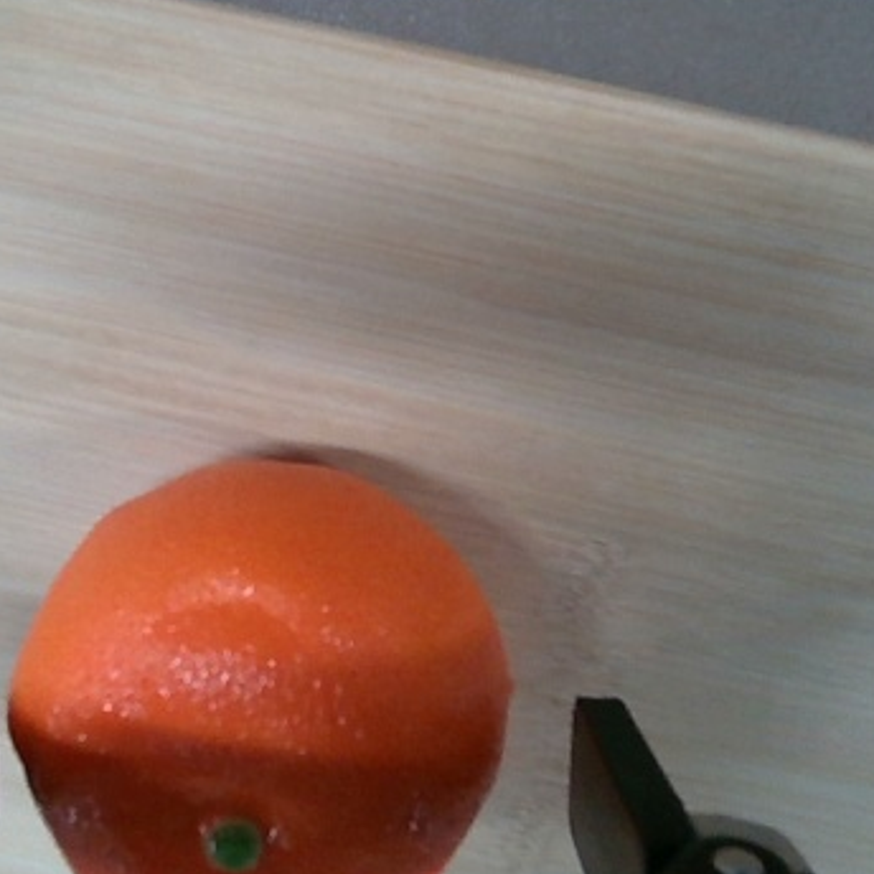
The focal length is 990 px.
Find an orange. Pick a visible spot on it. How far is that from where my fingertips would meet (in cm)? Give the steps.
Where the fingertips would meet: pixel (283, 752), depth ≈ 16.4 cm
Orange: pixel (262, 692), depth ≈ 12.7 cm
Ahead = object depth - fingertip depth = 12.7 - 16.4 = -3.7 cm
Right of the fingertips ≈ 0.0 cm
Down from the fingertips ≈ -2.2 cm
Straight-line distance = √(ahead² + right² + down²) = √((-3.7)² + 0.0² + (-2.2)²) = 4.3 cm
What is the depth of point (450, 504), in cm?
17.2
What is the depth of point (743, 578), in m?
0.17
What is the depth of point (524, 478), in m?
0.17
